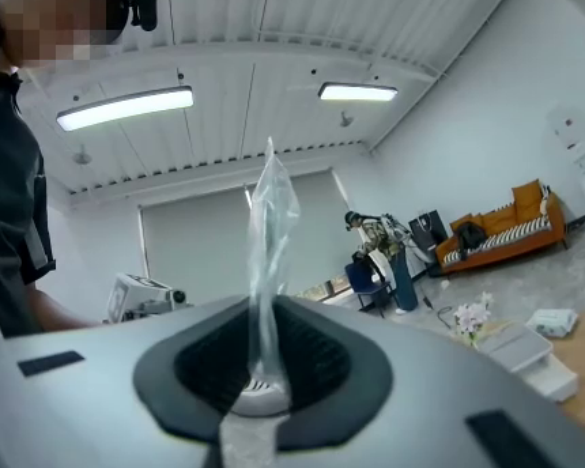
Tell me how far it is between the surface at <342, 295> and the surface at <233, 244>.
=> 1.9 m
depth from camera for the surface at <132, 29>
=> 0.8 m
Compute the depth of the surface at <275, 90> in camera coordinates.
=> 2.0 m
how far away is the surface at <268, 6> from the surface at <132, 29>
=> 1.1 m
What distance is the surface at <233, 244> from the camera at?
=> 3.1 m
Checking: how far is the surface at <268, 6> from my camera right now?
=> 1.0 m
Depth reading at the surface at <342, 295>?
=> 3.4 m
